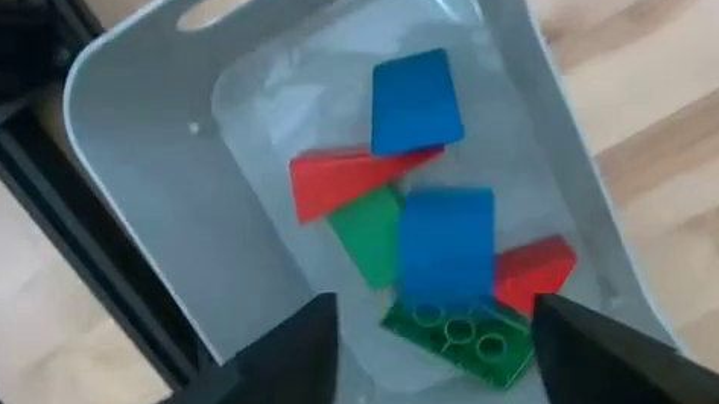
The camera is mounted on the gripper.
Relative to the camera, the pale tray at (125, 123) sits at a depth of 17.0cm.
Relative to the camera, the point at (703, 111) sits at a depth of 19.7cm.
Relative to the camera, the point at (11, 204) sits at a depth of 25.8cm.
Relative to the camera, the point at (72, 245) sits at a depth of 23.6cm.
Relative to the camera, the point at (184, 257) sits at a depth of 17.1cm.
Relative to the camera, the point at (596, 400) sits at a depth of 7.4cm.
